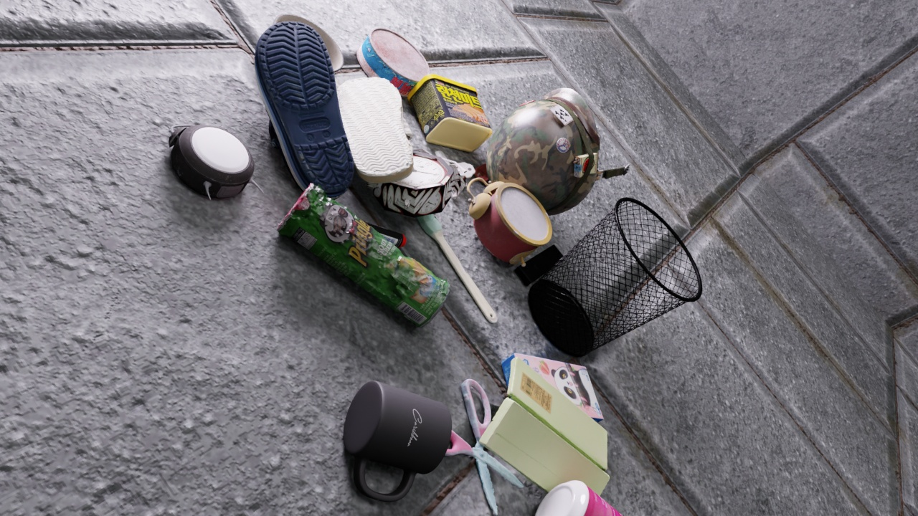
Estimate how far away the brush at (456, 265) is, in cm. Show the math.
Opposite edges: (424, 216), (498, 320)
True size across the view: about 19.2 cm
Apparent size = sqrt((498 - 424)^2 + (320 - 216)^2) = 128 px
Focal length: about 660 px
Depth = focal length * true size / apparent size = 660 * 19.2 / 128 = 99.0 cm
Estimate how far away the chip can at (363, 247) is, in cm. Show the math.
Opposite edges: (292, 206), (440, 305)
True size across the view: about 22.3 cm
Apparent size = sqrt((440 - 292)^2 + (305 - 206)^2) = 178 px
Depth = focal length * true size / apparent size = 660 * 22.3 / 178 = 82.7 cm
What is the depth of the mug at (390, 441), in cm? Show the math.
Opposite edges: (382, 382), (382, 501)
True size across the view: about 12.4 cm
Apparent size = 501 - 382 = 119 px
Depth = focal length * true size / apparent size = 660 * 12.4 / 119 = 68.8 cm
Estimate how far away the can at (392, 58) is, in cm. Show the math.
Opposite edges: (367, 35), (429, 73)
True size across the view: about 13.0 cm
Apparent size = sqrt((429 - 367)^2 + (73 - 35)^2) = 73 px
Depth = focal length * true size / apparent size = 660 * 13.0 / 73 = 117.5 cm
